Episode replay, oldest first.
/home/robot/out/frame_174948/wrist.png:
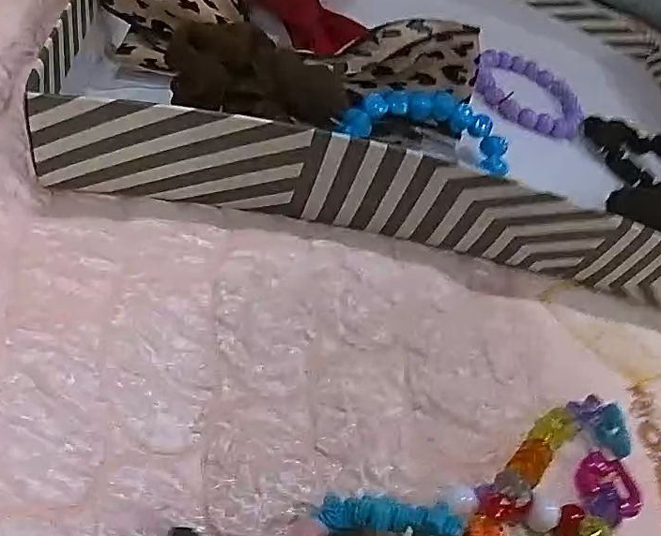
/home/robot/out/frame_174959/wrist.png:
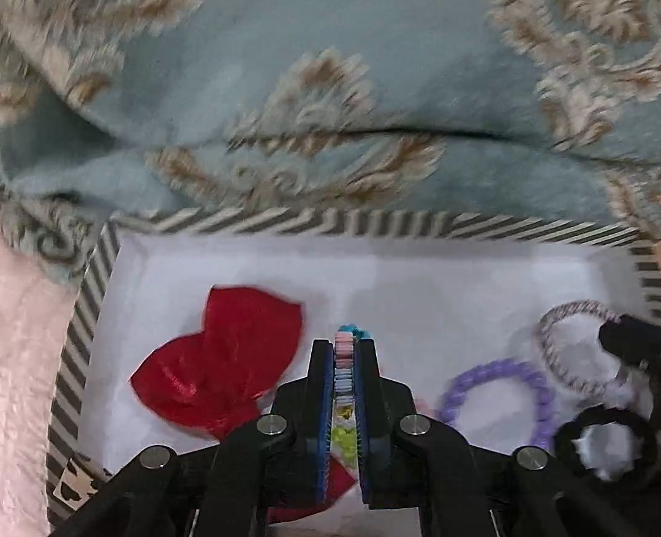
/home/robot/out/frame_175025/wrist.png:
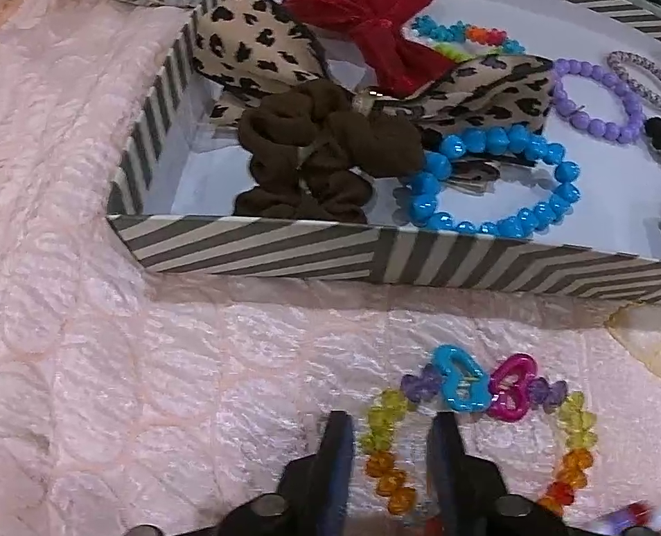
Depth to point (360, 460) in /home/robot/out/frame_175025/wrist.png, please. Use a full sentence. Point (360, 460) in /home/robot/out/frame_175025/wrist.png has a depth from the camera of 0.110 m.
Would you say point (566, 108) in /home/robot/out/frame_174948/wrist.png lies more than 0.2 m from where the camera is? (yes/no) Yes.
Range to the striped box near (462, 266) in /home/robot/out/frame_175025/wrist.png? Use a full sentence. The estimated depth of the striped box near (462, 266) in /home/robot/out/frame_175025/wrist.png from the camera is 0.117 m.
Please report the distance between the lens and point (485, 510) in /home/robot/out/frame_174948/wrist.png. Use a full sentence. Point (485, 510) in /home/robot/out/frame_174948/wrist.png sits 0.125 m from the camera.
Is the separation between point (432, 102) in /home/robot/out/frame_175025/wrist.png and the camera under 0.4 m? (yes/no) Yes.
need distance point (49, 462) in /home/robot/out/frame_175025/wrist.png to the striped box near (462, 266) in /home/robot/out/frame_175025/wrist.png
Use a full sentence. Point (49, 462) in /home/robot/out/frame_175025/wrist.png and the striped box near (462, 266) in /home/robot/out/frame_175025/wrist.png sit about 0.136 m from each other.
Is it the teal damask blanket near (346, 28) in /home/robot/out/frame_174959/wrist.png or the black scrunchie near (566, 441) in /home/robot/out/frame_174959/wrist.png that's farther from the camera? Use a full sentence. Out of the teal damask blanket near (346, 28) in /home/robot/out/frame_174959/wrist.png and the black scrunchie near (566, 441) in /home/robot/out/frame_174959/wrist.png, the one further from the camera is the teal damask blanket.
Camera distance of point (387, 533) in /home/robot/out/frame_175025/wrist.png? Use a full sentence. Measured from the camera, point (387, 533) in /home/robot/out/frame_175025/wrist.png is 0.099 m away.
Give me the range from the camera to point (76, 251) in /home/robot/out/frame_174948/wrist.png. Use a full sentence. The range from the camera to point (76, 251) in /home/robot/out/frame_174948/wrist.png is 0.142 m.
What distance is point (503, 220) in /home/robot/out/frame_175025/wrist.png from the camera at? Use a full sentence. Point (503, 220) in /home/robot/out/frame_175025/wrist.png appears at a camera distance of 0.140 m.
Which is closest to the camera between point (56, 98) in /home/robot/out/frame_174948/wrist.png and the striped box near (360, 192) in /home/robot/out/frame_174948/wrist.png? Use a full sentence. In the depth comparison of point (56, 98) in /home/robot/out/frame_174948/wrist.png and the striped box near (360, 192) in /home/robot/out/frame_174948/wrist.png, the closer one is point (56, 98) in /home/robot/out/frame_174948/wrist.png.
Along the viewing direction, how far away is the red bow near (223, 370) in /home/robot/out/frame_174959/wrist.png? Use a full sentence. Along the camera's viewing axis, the red bow near (223, 370) in /home/robot/out/frame_174959/wrist.png is 0.151 m out.
